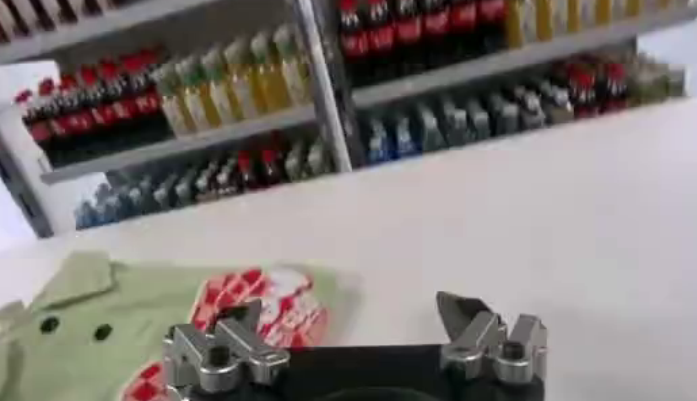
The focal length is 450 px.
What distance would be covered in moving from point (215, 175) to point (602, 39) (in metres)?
1.143

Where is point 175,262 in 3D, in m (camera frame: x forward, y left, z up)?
(0.461, 0.181, -0.064)

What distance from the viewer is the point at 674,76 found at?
3.899 feet

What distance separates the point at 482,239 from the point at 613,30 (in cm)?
103.6

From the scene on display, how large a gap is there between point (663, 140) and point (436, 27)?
0.823 m

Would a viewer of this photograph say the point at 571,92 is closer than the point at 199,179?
Yes

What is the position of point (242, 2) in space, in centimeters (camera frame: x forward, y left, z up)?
(140.4, 33.0, 61.6)

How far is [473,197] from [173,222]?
35.9 cm

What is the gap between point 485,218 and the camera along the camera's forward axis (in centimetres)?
39.1

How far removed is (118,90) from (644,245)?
52.06 inches

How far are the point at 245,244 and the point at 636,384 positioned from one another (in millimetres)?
347

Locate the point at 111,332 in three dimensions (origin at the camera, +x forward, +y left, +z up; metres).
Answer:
(0.368, 0.199, -0.111)

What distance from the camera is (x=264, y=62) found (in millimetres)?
1229

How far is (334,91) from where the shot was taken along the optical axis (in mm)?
1137

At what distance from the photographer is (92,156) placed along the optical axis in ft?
4.328

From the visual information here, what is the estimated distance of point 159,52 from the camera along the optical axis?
54.66 inches

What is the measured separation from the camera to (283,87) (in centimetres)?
124.1

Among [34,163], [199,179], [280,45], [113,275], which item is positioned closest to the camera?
[113,275]

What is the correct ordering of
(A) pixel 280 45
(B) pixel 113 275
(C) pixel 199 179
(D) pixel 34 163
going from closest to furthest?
(B) pixel 113 275, (A) pixel 280 45, (C) pixel 199 179, (D) pixel 34 163

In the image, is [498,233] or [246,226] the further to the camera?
[246,226]

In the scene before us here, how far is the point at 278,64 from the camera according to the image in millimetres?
1227

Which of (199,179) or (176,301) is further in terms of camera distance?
(199,179)

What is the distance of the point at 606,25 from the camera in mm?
1138
